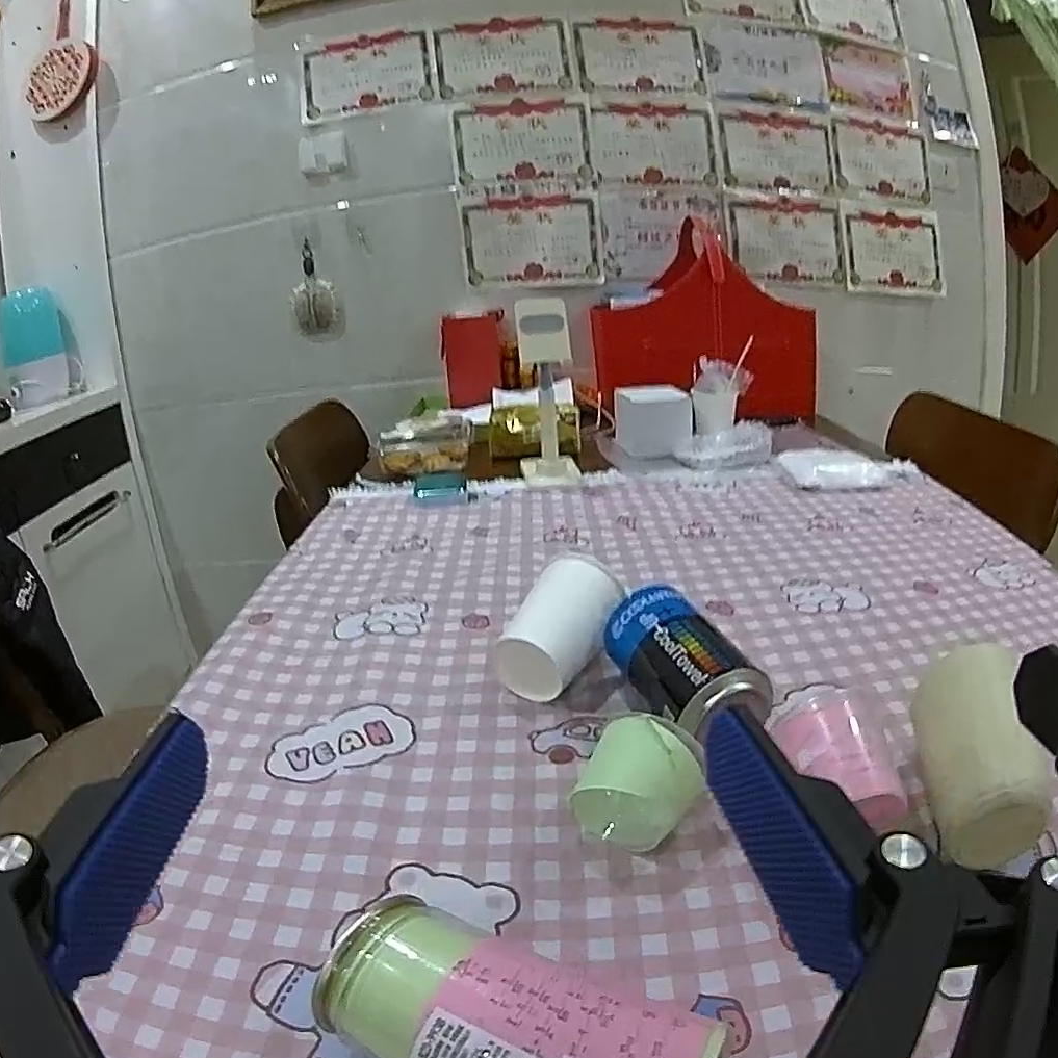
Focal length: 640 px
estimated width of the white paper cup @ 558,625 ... 5.9 centimetres
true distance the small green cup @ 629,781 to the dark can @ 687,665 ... 8.5 centimetres
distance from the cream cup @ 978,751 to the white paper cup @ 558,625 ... 26.3 centimetres
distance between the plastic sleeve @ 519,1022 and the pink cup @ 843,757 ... 19.2 centimetres
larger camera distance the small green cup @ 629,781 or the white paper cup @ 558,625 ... the white paper cup
